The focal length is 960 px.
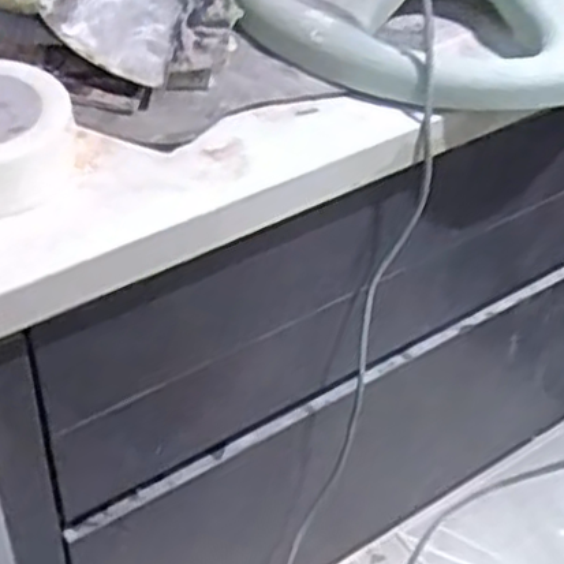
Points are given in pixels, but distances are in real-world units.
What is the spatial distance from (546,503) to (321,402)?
631 millimetres

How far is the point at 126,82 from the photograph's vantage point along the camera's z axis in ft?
2.331

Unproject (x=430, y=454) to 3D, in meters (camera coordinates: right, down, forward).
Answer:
(0.189, 0.218, 1.230)

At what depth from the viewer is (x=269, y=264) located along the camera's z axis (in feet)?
2.518

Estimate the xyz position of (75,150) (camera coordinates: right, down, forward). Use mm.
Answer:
(-150, -95, 696)

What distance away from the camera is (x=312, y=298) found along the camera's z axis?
0.845 metres

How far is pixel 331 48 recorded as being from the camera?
2.472ft

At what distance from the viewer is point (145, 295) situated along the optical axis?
0.704m

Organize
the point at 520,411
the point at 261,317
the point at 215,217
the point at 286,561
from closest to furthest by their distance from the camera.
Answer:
the point at 215,217 < the point at 261,317 < the point at 286,561 < the point at 520,411

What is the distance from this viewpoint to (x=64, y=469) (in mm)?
807

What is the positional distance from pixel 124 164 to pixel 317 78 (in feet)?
0.573

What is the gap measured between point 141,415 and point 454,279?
13.98 inches

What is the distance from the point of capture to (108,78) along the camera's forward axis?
71.2cm

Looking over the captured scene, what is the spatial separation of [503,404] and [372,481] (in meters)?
0.196

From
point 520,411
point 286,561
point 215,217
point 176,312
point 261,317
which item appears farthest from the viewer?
point 520,411

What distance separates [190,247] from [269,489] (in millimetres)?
492

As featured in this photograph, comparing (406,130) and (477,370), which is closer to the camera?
(406,130)

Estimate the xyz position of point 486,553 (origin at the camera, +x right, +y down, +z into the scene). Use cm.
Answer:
(30.0, 39.8, 142.7)

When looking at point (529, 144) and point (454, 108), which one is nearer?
point (454, 108)

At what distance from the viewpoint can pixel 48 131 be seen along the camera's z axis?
0.648m

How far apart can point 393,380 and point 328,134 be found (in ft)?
1.373

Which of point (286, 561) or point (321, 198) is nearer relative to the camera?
point (321, 198)

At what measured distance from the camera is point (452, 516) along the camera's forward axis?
1.454 metres
